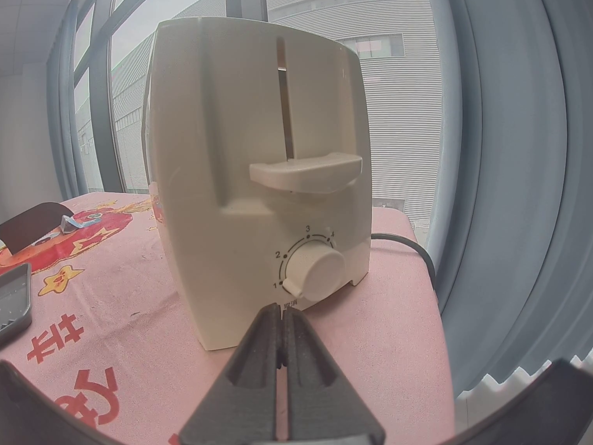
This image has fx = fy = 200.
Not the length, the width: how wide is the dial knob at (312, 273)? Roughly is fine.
Probably around 3 cm.
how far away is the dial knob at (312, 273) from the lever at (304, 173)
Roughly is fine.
It comes to 5 cm.
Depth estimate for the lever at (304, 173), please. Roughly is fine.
The camera is 7 cm from the lever at (304, 173).
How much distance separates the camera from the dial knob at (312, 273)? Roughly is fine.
9 cm, roughly.
